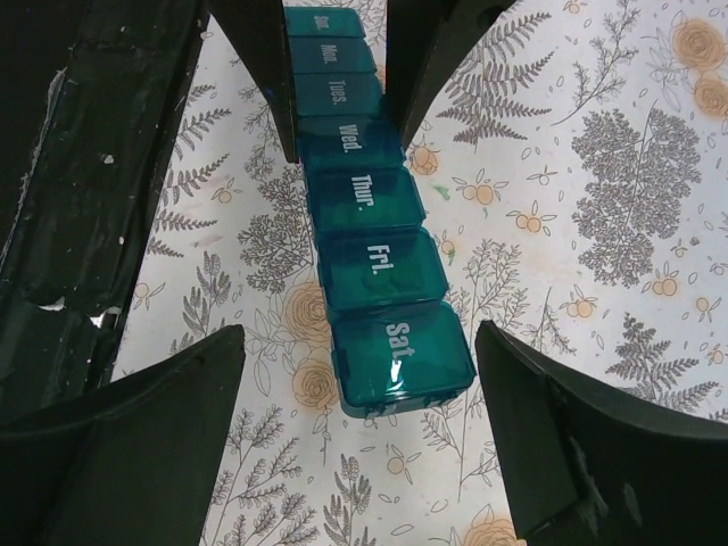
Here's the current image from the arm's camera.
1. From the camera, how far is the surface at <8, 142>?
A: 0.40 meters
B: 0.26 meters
B
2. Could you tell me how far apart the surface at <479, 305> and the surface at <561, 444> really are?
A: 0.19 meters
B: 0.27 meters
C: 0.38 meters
A
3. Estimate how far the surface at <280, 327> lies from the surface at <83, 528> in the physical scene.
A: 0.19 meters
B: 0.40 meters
A
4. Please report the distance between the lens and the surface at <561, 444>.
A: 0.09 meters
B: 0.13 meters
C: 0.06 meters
A
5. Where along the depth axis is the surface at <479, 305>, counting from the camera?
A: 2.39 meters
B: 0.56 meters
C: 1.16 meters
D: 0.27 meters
D
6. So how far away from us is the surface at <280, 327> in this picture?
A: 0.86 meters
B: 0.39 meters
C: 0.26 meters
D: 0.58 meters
C
